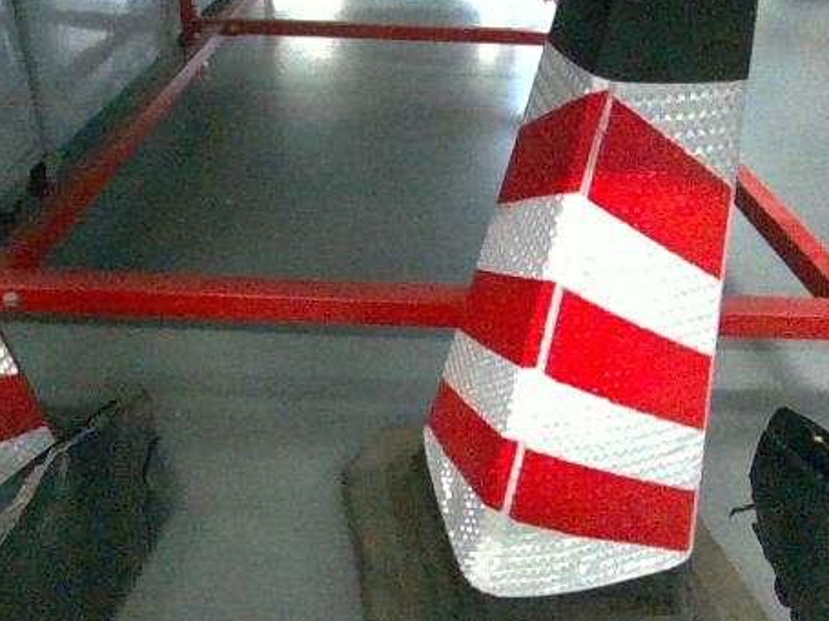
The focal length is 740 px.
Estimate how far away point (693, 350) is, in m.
0.530
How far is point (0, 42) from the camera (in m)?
1.127
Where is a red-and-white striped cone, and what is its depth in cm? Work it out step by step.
Position in the image: (565, 430)
Edges: (501, 192), (727, 219)
Size in the image = √((727 - 501)² + (219 - 192)²) = 228 px
Real size ≈ 15.8 cm
Distance from the camera = focal length × real size / size in the image = 740 × 15.8 / 228 = 51.3 cm
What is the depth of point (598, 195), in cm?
46.2
